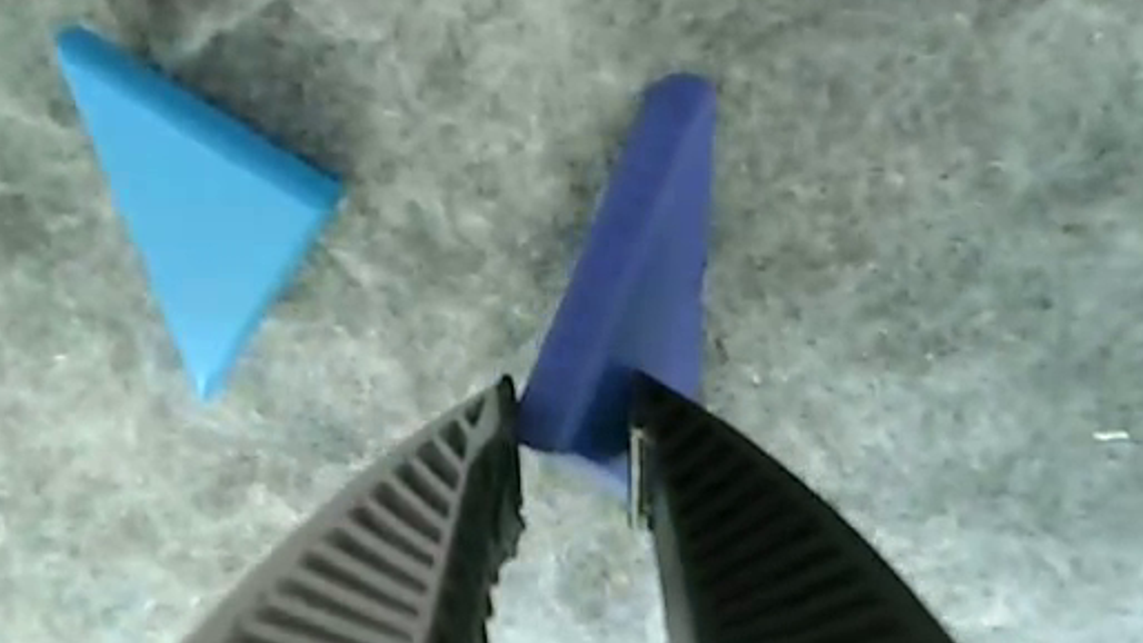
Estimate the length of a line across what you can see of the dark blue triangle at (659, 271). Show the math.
Real size ≈ 4.3 cm
Opposite edges: (584, 457), (713, 139)
Size in the image = √((713 - 584)² + (457 - 139)²) = 343 px
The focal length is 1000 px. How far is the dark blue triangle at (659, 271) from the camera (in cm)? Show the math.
Depth = focal length · real size / size in the image = 1000 · 4.3 / 343 = 12.5 cm
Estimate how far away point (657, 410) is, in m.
0.123
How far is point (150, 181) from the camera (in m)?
0.119
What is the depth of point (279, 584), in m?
0.093
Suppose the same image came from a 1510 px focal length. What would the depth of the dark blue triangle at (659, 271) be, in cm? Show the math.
Depth = focal length · real size / size in the image = 1510 · 4.3 / 343 = 18.9 cm
